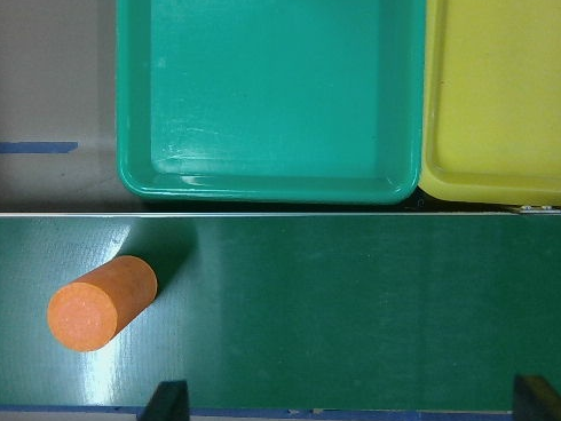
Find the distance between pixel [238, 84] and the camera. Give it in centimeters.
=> 45.6cm
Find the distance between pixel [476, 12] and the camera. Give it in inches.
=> 17.1in
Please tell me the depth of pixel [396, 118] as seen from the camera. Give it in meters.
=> 0.438m
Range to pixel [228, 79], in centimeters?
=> 45.6cm
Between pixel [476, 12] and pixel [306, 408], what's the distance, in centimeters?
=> 34.9cm
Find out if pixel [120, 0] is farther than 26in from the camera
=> no
